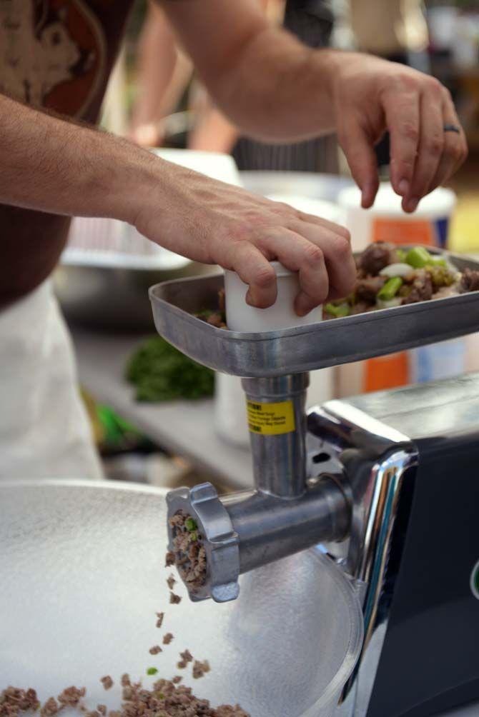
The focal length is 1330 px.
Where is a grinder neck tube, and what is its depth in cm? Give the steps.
Pixel: (278, 433)
Endpoints: (275, 377), (284, 498)
Span in pixels = √((284 - 275)² + (498 - 377)²) = 121 px
Real span ≈ 8.4 cm
Distance from the camera = focal length × real span / span in pixels = 1330 × 8.4 / 121 = 92.3 cm
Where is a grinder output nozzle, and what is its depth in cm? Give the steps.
Pixel: (247, 532)
Endpoints: (169, 550), (349, 506)
Span in pixels = √((349 - 169)² + (550 - 506)²) = 185 px
Real span ≈ 12.6 cm
Distance from the camera = focal length × real span / span in pixels = 1330 × 12.6 / 185 = 90.6 cm
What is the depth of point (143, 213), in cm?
91.4
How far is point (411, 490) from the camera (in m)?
0.922
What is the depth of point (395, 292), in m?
0.969
